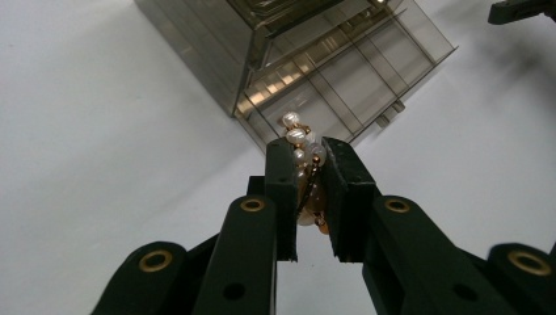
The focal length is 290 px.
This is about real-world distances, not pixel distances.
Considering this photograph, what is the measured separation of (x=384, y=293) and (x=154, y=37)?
0.249 metres

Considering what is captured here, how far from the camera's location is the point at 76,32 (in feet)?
0.719

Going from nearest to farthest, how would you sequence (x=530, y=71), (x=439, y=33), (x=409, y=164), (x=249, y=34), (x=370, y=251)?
(x=370, y=251) → (x=249, y=34) → (x=409, y=164) → (x=439, y=33) → (x=530, y=71)

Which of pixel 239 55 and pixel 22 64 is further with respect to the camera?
pixel 22 64

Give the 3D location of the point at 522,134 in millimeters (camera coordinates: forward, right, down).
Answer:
(318, 275, -26)

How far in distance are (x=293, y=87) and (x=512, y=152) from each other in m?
0.251

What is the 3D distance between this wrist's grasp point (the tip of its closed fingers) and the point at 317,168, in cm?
1.5

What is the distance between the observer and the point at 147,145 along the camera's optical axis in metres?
0.208

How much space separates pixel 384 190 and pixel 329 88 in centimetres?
10.4

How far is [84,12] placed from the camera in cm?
22.6

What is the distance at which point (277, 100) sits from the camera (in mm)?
243

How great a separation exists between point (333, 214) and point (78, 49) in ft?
0.773

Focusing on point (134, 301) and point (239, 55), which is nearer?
point (134, 301)

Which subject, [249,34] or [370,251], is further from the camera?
[249,34]

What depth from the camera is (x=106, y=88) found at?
21.2 centimetres

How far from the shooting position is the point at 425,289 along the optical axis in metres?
0.050

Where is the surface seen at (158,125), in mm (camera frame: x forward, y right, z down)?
(214, -91, -24)

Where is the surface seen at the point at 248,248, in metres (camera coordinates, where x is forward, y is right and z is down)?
(0.060, -0.006, 0.019)

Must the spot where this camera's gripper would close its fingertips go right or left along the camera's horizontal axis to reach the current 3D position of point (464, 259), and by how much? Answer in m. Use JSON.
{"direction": "right", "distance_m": 0.027}

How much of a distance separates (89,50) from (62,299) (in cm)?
17.5

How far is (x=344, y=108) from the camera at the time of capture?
0.260 meters

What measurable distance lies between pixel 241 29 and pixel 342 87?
0.478ft

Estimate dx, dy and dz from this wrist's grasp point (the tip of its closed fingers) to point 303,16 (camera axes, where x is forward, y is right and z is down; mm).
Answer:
(39, 4, -77)

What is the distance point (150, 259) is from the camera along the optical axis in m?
0.061

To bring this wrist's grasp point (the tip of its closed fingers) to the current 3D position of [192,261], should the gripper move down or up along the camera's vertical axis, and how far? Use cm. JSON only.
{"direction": "down", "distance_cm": 2.2}

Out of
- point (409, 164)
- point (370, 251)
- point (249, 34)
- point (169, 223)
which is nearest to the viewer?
point (370, 251)

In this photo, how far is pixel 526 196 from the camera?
0.291 meters
